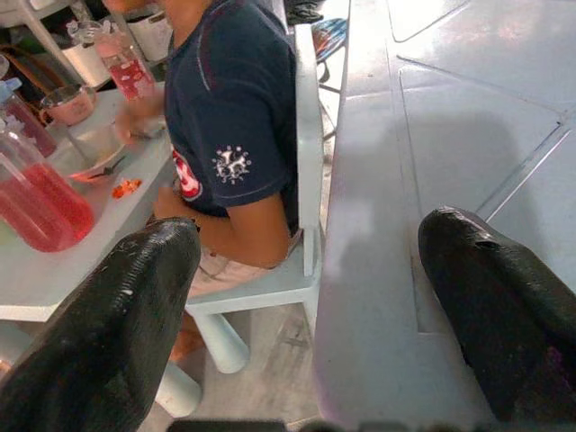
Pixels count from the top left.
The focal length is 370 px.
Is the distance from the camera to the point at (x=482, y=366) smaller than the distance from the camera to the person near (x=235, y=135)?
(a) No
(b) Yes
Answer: b
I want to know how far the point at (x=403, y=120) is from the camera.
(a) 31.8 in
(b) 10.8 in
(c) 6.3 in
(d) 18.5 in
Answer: c
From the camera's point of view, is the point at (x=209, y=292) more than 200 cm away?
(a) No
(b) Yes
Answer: a
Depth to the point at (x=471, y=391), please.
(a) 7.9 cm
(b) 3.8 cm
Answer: a
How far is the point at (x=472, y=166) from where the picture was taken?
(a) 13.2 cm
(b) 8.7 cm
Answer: a
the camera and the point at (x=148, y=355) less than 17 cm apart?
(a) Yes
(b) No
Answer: a
